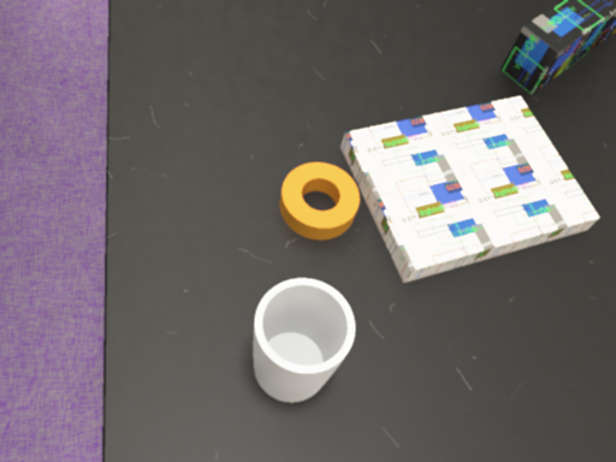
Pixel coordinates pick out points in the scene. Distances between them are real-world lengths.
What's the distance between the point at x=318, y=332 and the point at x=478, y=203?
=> 18 cm.
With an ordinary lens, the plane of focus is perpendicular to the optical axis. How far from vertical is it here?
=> 59°.
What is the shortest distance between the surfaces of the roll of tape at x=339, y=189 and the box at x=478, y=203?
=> 1 cm.
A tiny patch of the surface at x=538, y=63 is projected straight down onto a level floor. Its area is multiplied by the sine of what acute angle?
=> 0°.
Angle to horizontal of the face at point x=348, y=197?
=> 0°.
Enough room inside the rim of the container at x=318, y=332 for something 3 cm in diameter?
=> Yes.
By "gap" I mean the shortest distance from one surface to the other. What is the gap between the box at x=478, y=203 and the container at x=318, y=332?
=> 9 cm.
